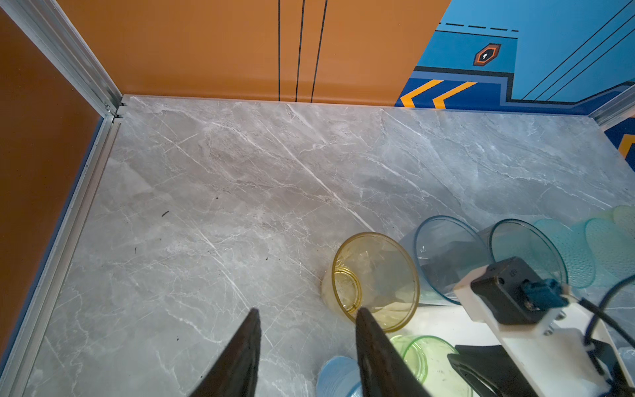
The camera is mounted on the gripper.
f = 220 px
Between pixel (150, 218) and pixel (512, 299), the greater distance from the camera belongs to pixel (150, 218).
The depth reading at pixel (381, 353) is 69 mm.
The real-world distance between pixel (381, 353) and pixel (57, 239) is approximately 479 mm.
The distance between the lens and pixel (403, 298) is 217 mm.
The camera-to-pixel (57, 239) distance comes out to 332 mm.
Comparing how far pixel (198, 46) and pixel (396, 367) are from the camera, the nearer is pixel (396, 367).
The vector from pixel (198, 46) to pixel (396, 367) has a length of 489 mm.
